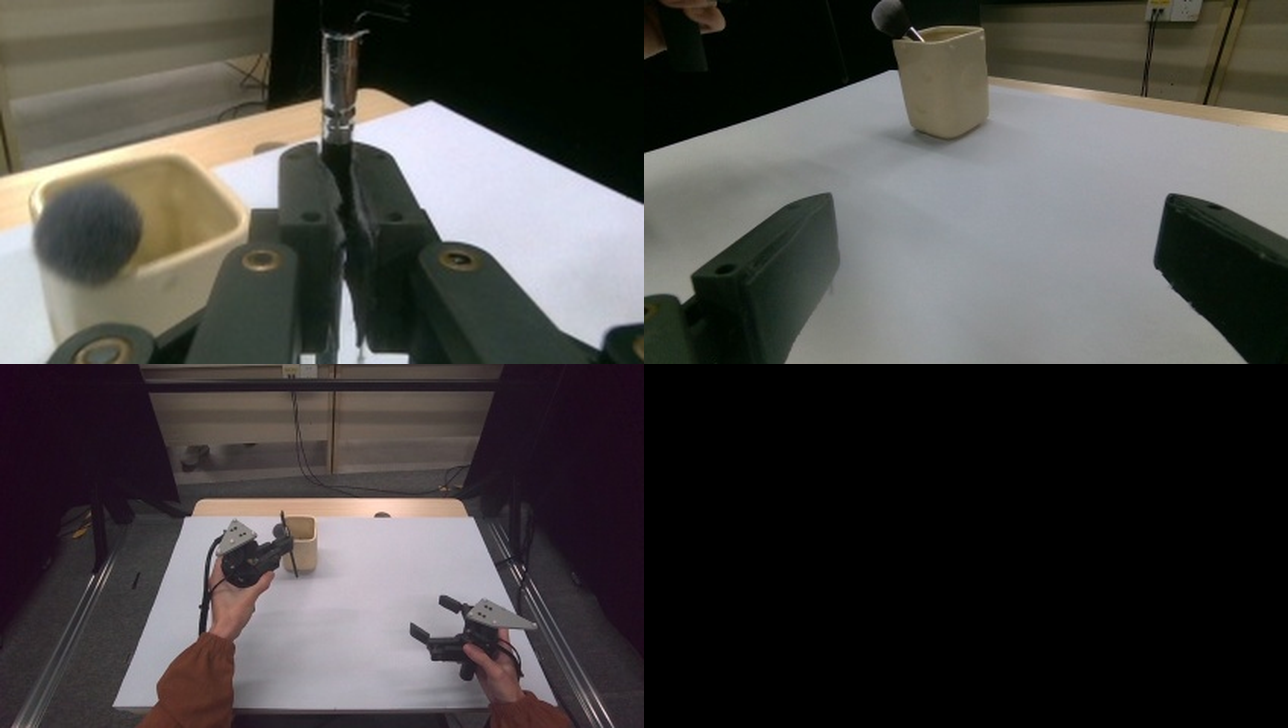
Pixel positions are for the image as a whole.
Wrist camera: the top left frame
Q1. How do the cup at (183,221) and the spot at pixel (381,302) compare, which is closer to the camera? Answer in a sentence.
A1. From the camera's viewpoint, the closer of the cup at (183,221) and the spot at pixel (381,302) is the spot at pixel (381,302).

Q2. please estimate depth for the spot at pixel (88,12)
Roughly is fine. Answer in a sentence.
A2. The spot at pixel (88,12) has a depth from the camera of 52 inches.

Q3. Estimate the distance from the camera to the spot at pixel (96,16). Roughly is fine. Answer in a sentence.
A3. The photo places the spot at pixel (96,16) at a depth of 53 inches.

Q4. Please determine how far apart the spot at pixel (193,194) and the spot at pixel (262,163) are. Roughly is fine. Answer in a sentence.
A4. The real-world distance between the spot at pixel (193,194) and the spot at pixel (262,163) is approximately 8 inches.

